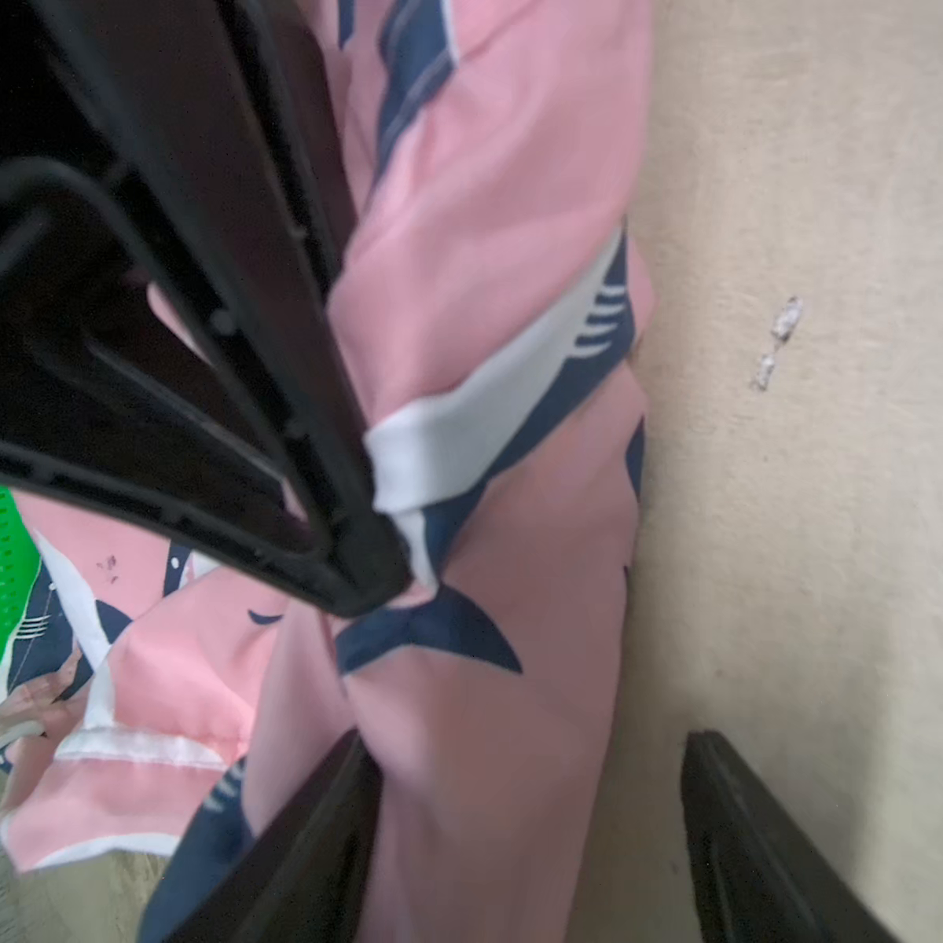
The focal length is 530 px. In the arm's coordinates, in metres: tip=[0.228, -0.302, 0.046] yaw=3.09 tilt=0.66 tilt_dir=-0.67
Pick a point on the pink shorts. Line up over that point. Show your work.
Pink shorts: pixel (491, 409)
Spot straight below the gripper: (544, 758)
Gap right in the picture ≈ 0.004 m
Gap up in the picture ≈ 0.059 m
Picture right, in the arm's axes = (cos(yaw), sin(yaw)) = (cos(3.09), sin(3.09)) = (-0.999, 0.052)
Picture up, in the arm's axes = (-sin(yaw), cos(yaw)) = (-0.052, -0.999)
Move = gap right × picture right + gap up × picture up = 0.004 × (-0.999, 0.052) + 0.059 × (-0.052, -0.999) = (-0.007, -0.059) m
Target = tip + move = (0.228, -0.302) + (-0.007, -0.059) = (0.221, -0.361) m
Distance to move = √((-0.007)² + (-0.059)²) = 0.059 m
Lined up before moving (within 0.02 m)? 0.059 ≥ 0.02, so no
